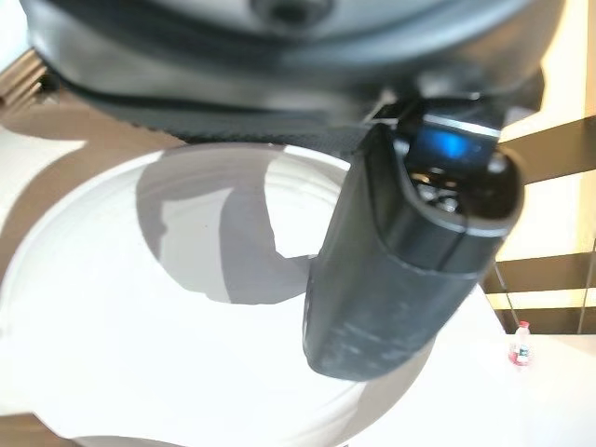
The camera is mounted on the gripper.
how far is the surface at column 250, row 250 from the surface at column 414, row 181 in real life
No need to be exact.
They're about 0.10 metres apart.

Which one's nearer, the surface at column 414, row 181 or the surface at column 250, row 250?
The surface at column 414, row 181 is closest.

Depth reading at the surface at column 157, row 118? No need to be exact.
It's 0.06 metres away.

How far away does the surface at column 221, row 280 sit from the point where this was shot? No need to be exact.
The camera is 0.15 metres from the surface at column 221, row 280.

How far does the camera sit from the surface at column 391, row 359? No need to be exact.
About 0.06 metres from the camera.

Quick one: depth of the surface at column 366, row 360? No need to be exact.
It's roughly 0.07 metres from the lens.

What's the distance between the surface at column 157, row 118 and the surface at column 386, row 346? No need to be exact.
Estimated: 0.07 metres.

